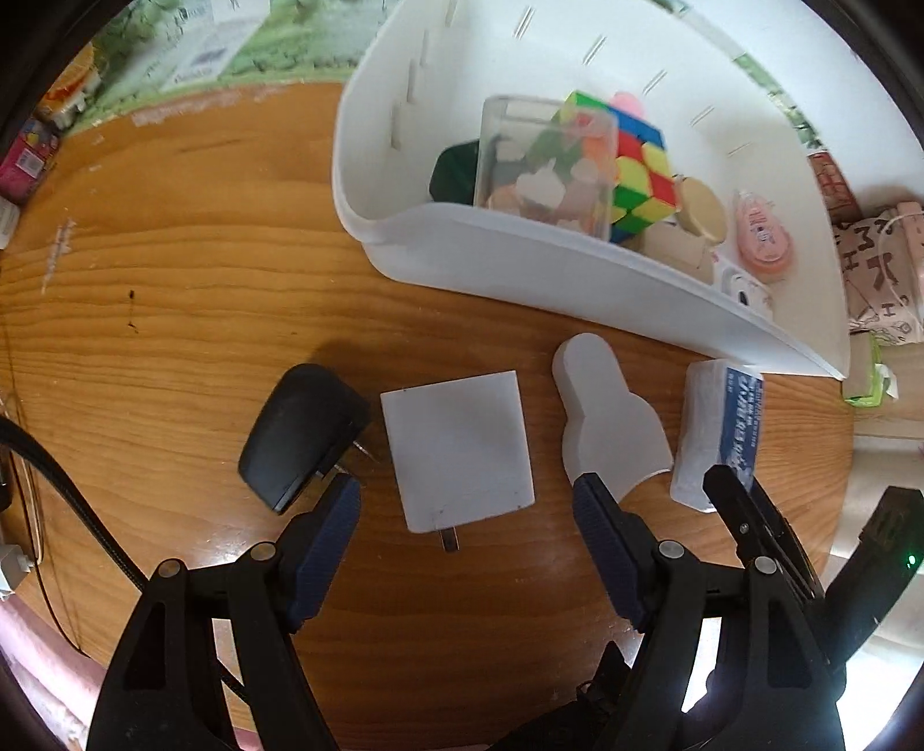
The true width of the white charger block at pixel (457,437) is 0.052 meters.
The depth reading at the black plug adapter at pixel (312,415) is 0.124 meters.
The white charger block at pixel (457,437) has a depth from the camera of 0.130 meters.
